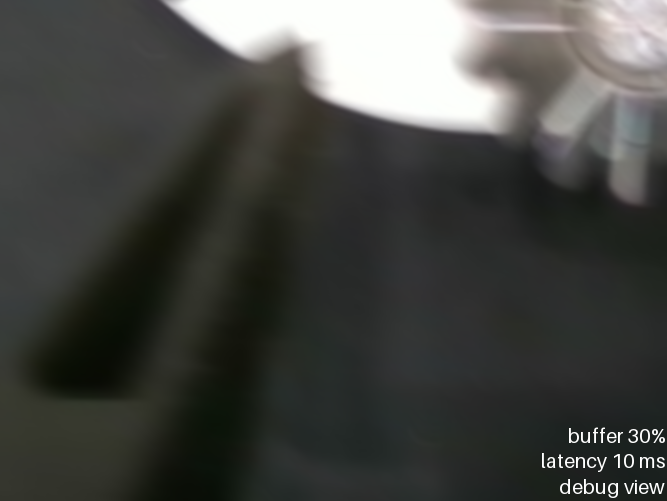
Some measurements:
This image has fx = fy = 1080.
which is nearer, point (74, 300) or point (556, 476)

point (74, 300)

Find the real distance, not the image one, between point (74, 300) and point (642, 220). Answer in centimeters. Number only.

9.5

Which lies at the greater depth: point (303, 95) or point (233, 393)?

point (303, 95)

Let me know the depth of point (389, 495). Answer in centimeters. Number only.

18.7

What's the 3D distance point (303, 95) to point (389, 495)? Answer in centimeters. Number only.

9.0

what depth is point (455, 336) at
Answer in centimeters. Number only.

17.4

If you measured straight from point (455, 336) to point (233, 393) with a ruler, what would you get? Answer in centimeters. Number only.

8.4

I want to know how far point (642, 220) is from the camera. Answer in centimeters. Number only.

16.0

